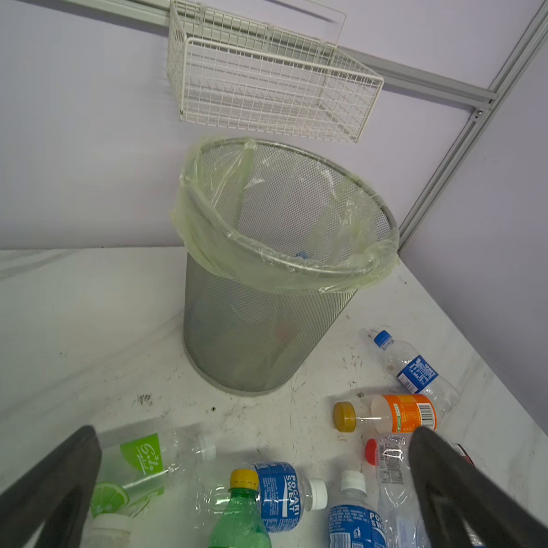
**Which of the yellow cap at 343,412 or the green soda bottle at 242,516 would come nearer the other if slid leftward in the camera's view?**
the yellow cap

**If the yellow cap at 343,412 is tapped gently on its right side as the camera sees it, so it shifts a bit, are the green soda bottle at 242,516 and the yellow cap at 343,412 closer together or further apart afterwards?**
closer together

